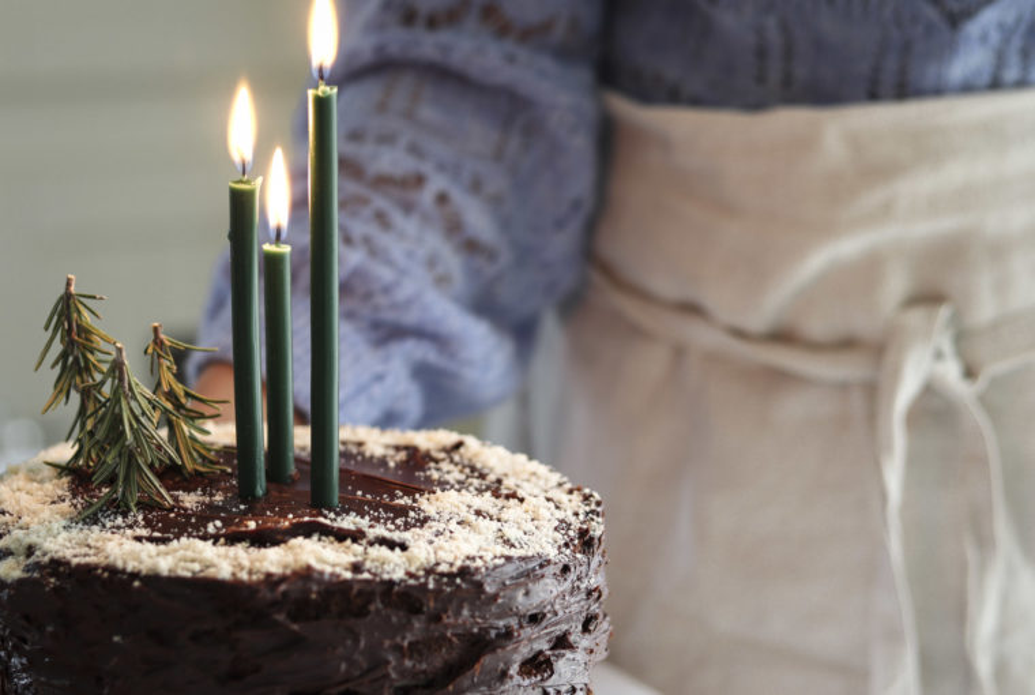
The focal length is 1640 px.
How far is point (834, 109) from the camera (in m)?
0.691
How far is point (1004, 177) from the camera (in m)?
0.656
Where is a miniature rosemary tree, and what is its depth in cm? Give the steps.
Position in the image: (125, 442)
Edge pixels: (120, 344), (130, 510)
Size in pixels = √((130 − 120)² + (510 − 344)²) = 166 px
True size ≈ 4.8 cm
Depth = focal length × true size ÷ size in pixels = 1640 × 4.8 ÷ 166 = 47.4 cm
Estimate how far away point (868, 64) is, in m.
0.689
